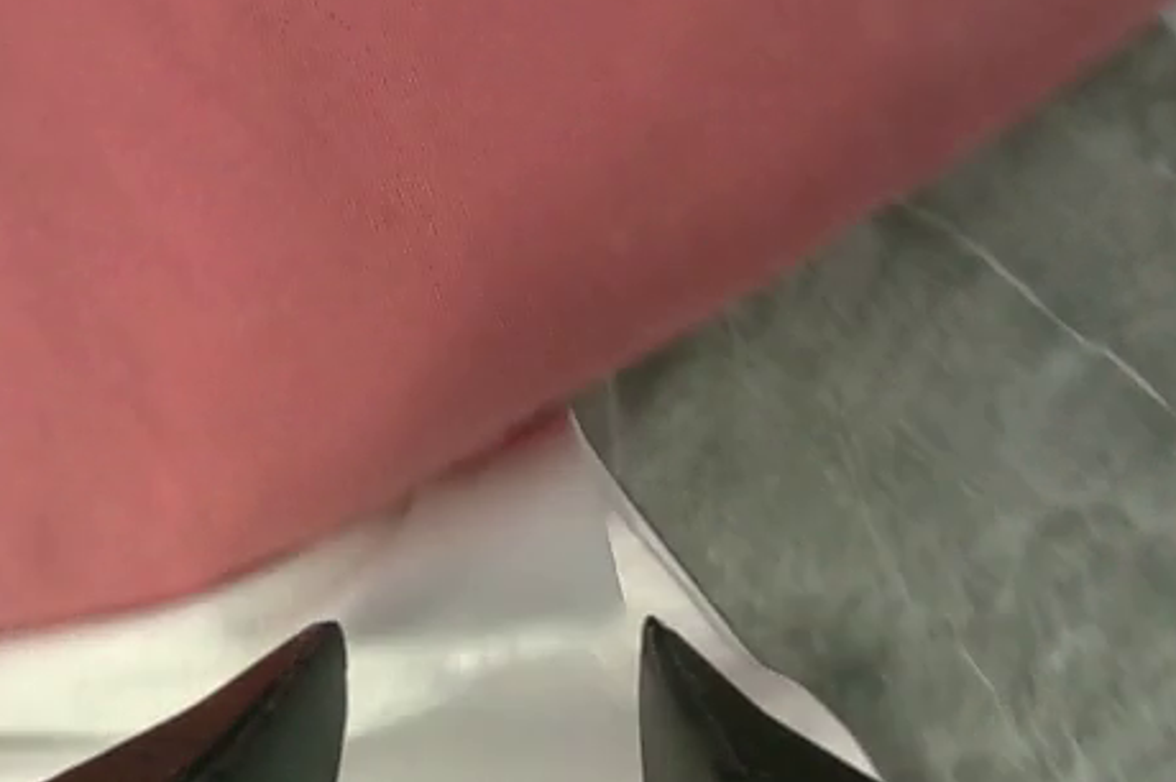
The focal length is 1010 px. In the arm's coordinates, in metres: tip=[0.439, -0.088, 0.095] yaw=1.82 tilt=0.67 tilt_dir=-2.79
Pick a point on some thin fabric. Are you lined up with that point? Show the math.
Thin fabric: at (126, 249)
Spot straight below the gripper: (526, 553)
Offset right in the image ≈ -0.055 m
Offset up in the image ≈ 0.059 m
Image right, in the arm's axes = (cos(yaw), sin(yaw)) = (cos(1.82), sin(1.82)) = (-0.247, 0.969)
Image up, in the arm's axes = (-sin(yaw), cos(yaw)) = (-0.969, -0.247)
Move = offset right × image right + offset up × image up = -0.055 × (-0.247, 0.969) + 0.059 × (-0.969, -0.247) = (-0.044, -0.068) m
Target = tip + move = (0.439, -0.088) + (-0.044, -0.068) = (0.395, -0.156) m
Length of the move = √((-0.044)² + (-0.068)²) = 0.081 m
Lined up (within 0.02 m)? 0.081 ≥ 0.02, so no
